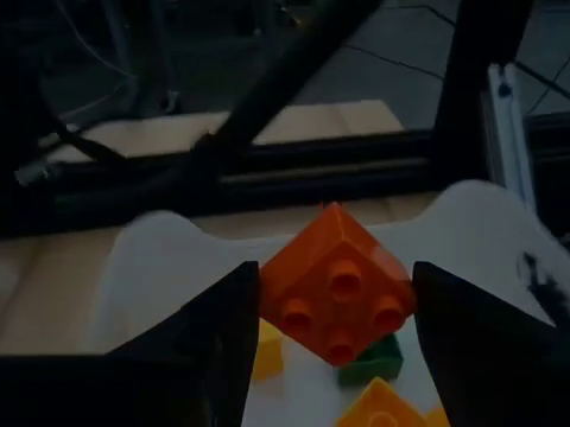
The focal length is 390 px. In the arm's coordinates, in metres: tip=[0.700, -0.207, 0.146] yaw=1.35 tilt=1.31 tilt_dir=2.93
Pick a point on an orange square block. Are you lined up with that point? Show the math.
Orange square block: at (336, 294)
Where the gripper would land, going straight down: (342, 284)
Error right in the image ≈ -0.002 m
Error up in the image ≈ -0.013 m
Image right, in the arm's axes = (cos(yaw), sin(yaw)) = (cos(1.35), sin(1.35)) = (0.219, 0.976)
Image up, in the arm's axes = (-sin(yaw), cos(yaw)) = (-0.976, 0.219)
Move = error right · image right + error up · image up = -0.002 · (0.219, 0.976) + (-0.013) · (-0.976, 0.219) = (0.012, -0.005) m
Target = tip + move = (0.700, -0.207) + (0.012, -0.005) = (0.712, -0.212) m
Distance to move = √(0.012² + (-0.005)²) = 0.013 m
Lined up (within 0.02 m)? 0.013 < 0.02, so yes
